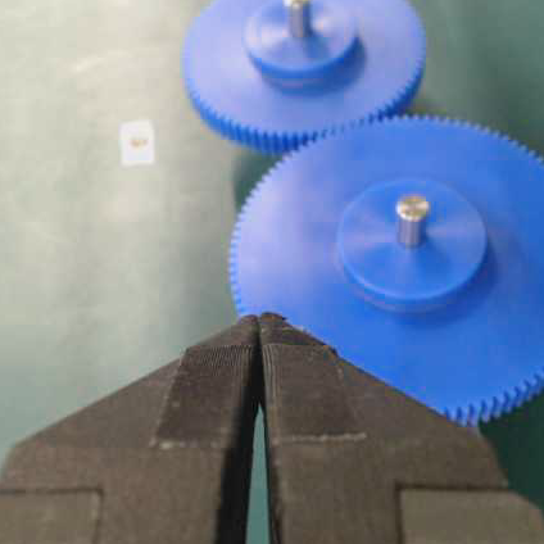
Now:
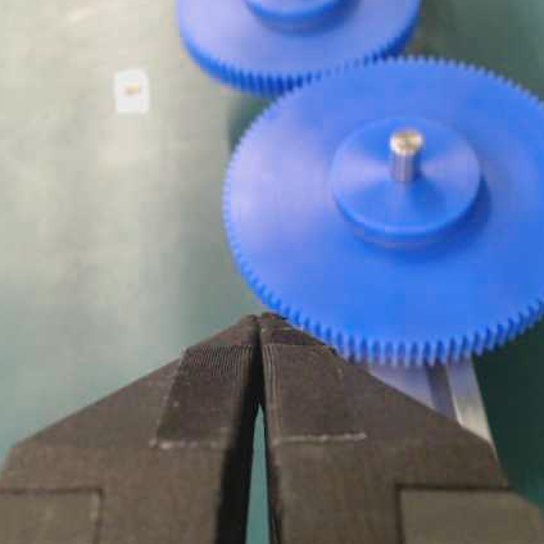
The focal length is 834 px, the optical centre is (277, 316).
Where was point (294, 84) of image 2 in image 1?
[299, 142]
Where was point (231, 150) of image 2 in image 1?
[238, 210]
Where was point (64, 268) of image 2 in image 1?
[69, 323]
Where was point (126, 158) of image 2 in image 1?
[131, 211]
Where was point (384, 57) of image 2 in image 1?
[389, 115]
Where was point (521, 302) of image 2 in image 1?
[527, 370]
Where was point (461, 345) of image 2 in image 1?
[468, 413]
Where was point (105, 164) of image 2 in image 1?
[111, 217]
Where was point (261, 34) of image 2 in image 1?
[265, 90]
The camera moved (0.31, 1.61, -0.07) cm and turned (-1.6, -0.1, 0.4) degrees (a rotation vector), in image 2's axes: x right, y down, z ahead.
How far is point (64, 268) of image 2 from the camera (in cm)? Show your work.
Same point in image 1: (69, 323)
Lens distortion: small
Without the rotation = (69, 323) rotated by (1.6, 0.1, -0.4) degrees = (70, 301)
Shift in y = 301 - 268 = 33 px
Pixels from centre = 301 - 316 = -15 px
Depth = (focal length * move down - pixels from centre * move ahead) / shift = (834 * 1.61 - (-15) * (-0.07)) / 33 = (1342.74 - 1.05) / 33 = 1341.69 / 33 = 40.7 cm
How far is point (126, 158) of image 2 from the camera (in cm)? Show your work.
Same point in image 1: (131, 211)
Lens distortion: small
Without the rotation = (131, 211) rotated by (1.6, 0.1, -0.4) degrees = (131, 188)
Shift in y = 188 - 158 = 30 px
Pixels from centre = 188 - 316 = -128 px
Depth = (focal length * move down - pixels from centre * move ahead) / shift = (834 * 1.61 - (-128) * (-0.07)) / 30 = (1342.74 - 8.96) / 30 = 1333.78 / 30 = 44.5 cm
